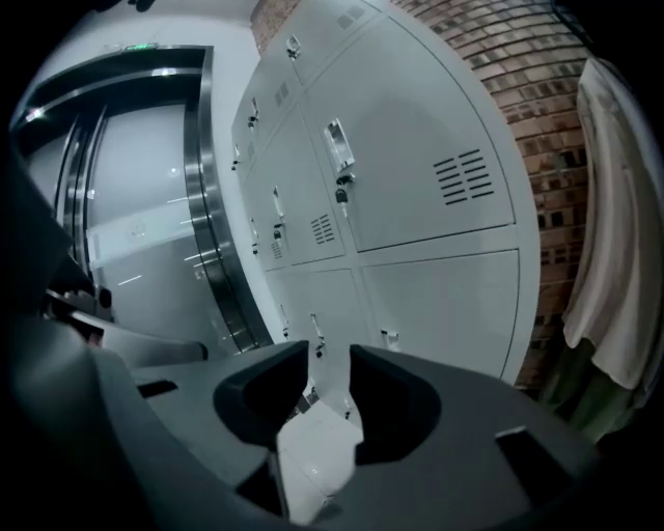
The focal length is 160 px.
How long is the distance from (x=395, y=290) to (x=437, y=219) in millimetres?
142

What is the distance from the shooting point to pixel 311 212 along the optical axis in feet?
1.219

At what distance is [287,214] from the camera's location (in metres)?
0.452

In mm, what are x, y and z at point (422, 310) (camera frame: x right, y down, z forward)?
(157, 82, 241)

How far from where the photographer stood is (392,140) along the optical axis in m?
0.193

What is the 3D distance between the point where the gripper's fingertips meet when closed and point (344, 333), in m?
0.353

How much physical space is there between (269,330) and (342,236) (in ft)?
2.269

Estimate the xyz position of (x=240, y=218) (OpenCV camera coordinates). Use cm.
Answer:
(-47.6, -23.2, 72.7)

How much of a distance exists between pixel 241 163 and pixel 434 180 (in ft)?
2.743

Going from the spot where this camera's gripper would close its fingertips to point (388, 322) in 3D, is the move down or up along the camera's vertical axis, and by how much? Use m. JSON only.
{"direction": "down", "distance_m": 0.069}

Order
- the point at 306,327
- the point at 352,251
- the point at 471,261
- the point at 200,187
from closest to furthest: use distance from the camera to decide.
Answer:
the point at 471,261, the point at 352,251, the point at 306,327, the point at 200,187

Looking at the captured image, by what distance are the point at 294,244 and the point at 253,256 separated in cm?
40.3

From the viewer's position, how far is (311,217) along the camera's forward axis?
0.378 m

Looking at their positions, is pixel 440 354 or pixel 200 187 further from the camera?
pixel 200 187

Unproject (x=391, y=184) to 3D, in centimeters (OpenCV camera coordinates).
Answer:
(9.3, -12.3, 22.0)

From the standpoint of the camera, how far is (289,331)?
2.495 feet

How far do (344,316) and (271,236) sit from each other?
1.337 ft

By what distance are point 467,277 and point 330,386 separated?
0.775 m

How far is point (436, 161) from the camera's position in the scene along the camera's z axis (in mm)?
164

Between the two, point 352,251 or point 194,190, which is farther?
point 194,190

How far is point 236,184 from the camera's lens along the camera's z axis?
0.721 metres

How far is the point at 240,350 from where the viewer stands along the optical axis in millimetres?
809

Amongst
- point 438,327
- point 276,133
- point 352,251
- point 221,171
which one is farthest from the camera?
point 221,171

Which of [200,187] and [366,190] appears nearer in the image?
[366,190]

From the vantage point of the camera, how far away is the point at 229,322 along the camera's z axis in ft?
2.591

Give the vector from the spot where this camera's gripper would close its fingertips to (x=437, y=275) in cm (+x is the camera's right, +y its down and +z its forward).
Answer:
(16.6, -3.4, 10.4)

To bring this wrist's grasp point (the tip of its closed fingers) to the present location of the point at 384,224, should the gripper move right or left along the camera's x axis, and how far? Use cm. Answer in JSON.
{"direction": "right", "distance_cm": 9.5}
